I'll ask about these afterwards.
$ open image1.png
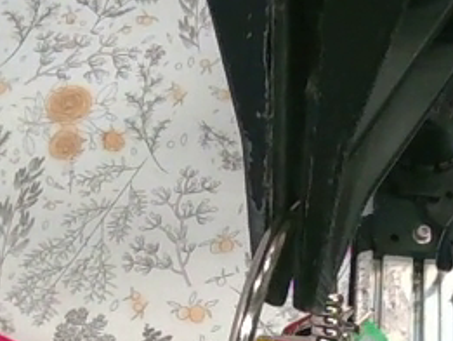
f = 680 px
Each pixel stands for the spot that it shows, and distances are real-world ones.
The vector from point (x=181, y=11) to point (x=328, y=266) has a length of 20.3 inches.
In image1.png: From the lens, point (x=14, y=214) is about 21.0 inches away.
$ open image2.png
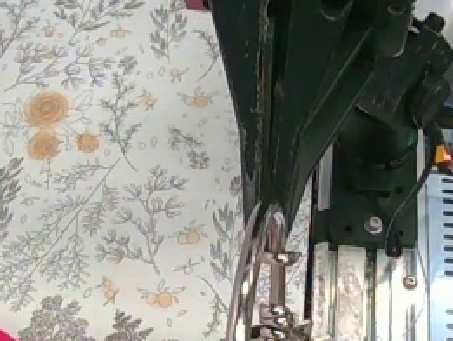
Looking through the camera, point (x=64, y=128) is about 24.2 inches away.
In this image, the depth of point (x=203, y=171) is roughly 22.9 inches.
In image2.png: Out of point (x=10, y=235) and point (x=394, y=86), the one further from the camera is point (x=10, y=235).
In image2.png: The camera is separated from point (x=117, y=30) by 26.7 inches.
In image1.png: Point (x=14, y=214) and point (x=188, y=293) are 6.1 inches apart.
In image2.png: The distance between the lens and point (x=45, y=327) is 20.0 inches.
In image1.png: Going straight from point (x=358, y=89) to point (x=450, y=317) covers 15.3 inches.
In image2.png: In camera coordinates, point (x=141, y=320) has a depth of 20.0 inches.
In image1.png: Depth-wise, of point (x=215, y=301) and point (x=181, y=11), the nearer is point (x=215, y=301).
